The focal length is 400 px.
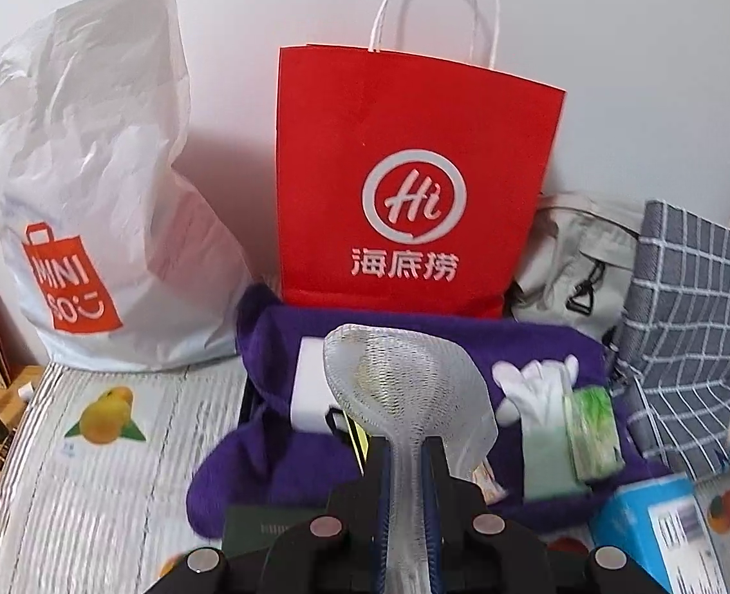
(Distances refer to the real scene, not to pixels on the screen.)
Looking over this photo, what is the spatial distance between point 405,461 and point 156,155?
0.759 feet

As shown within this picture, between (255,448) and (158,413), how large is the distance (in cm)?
11.5

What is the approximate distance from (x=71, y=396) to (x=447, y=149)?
1.341ft

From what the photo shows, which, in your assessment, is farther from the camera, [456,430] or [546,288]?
[546,288]

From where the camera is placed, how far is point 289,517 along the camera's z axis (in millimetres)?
194

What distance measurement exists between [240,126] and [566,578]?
0.44m

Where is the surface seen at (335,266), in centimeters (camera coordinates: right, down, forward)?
(-2.7, -2.8, 35.9)

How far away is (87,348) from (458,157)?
361 millimetres

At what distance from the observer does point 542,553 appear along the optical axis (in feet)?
0.20

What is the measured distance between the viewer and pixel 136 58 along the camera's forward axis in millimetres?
179

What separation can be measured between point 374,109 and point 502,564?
28.9 centimetres

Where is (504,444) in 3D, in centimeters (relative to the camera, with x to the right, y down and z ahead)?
(12.0, 12.6, 30.9)

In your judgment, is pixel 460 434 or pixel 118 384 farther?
pixel 118 384

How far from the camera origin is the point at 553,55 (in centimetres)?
34.5

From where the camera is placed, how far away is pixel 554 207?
365mm

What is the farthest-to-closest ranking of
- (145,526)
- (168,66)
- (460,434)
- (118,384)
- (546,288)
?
(546,288)
(118,384)
(145,526)
(168,66)
(460,434)

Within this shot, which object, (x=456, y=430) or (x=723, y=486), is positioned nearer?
(x=456, y=430)

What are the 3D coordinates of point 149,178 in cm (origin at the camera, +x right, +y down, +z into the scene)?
(-14.0, -8.0, 22.2)

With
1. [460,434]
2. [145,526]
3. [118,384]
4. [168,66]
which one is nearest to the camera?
[460,434]

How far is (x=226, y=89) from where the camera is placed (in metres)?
0.36

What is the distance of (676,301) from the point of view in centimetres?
31.5

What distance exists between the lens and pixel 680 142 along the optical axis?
0.39m

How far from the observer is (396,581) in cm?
21.7
